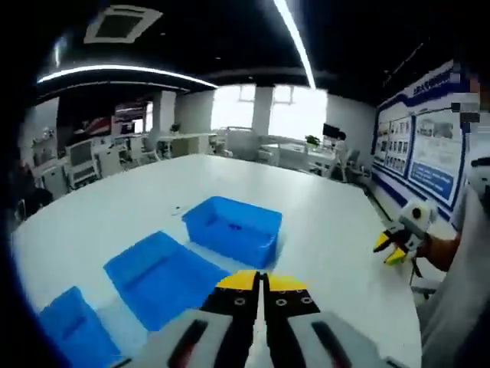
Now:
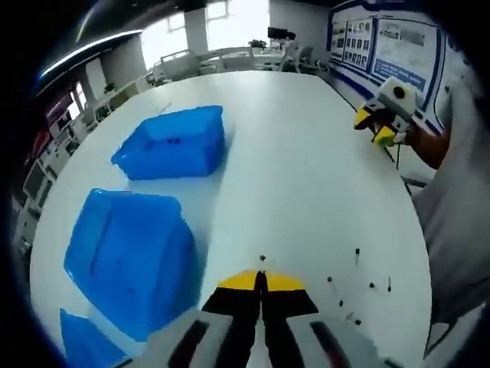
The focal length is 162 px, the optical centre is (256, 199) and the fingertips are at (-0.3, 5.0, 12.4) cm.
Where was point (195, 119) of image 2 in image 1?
[257, 216]
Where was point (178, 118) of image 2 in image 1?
[243, 209]
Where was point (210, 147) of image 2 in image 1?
[265, 248]
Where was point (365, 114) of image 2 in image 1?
[385, 238]
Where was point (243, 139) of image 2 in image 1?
[290, 247]
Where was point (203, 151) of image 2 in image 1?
[260, 249]
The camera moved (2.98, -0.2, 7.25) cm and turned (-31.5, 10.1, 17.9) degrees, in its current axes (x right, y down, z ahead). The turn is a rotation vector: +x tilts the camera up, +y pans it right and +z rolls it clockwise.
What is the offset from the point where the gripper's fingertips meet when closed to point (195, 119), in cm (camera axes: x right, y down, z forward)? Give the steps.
Match in image 1: (257, 216)
Lens distortion: too large to triangulate
Depth ≈ 23.2 cm
Right of the camera ≈ -10.2 cm
Down from the camera ≈ -13.3 cm
From the fingertips = (right, down, depth) − fingertips = (-10.2, -13.3, 23.2) − (-0.3, 5.0, 12.4) = (-9.9, -18.3, 10.8) cm
Between the fingers? no
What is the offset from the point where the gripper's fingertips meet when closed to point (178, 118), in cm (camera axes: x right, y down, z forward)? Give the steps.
Match in image 1: (243, 209)
Lens distortion: too large to triangulate
Depth ≈ 22.9 cm
Right of the camera ≈ -13.5 cm
Down from the camera ≈ -13.9 cm
From the fingertips = (right, down, depth) − fingertips = (-13.5, -13.9, 22.9) − (-0.3, 5.0, 12.4) = (-13.2, -18.9, 10.5) cm
Between the fingers? no
